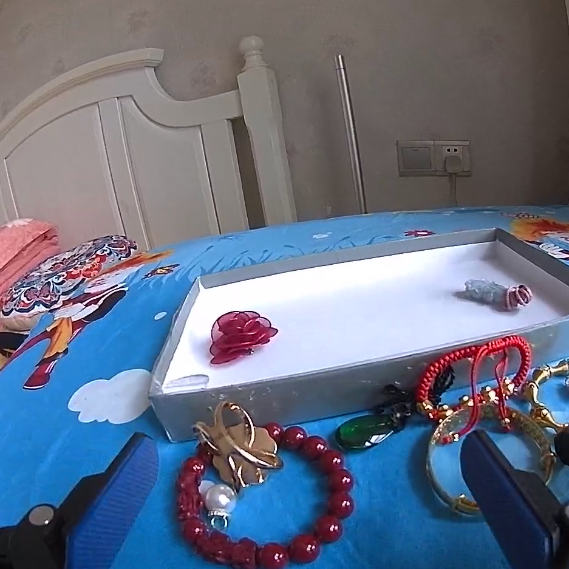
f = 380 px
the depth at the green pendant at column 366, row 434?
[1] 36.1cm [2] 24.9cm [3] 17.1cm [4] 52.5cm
[3]
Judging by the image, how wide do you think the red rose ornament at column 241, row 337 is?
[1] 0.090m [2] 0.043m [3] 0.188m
[2]
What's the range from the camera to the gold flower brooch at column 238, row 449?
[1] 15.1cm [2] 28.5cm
[1]
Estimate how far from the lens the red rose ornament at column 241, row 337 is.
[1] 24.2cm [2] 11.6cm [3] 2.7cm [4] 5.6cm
[1]
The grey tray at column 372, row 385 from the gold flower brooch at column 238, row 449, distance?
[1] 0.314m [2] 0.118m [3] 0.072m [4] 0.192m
[3]
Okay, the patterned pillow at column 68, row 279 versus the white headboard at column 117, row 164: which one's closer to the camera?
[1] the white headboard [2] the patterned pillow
[2]
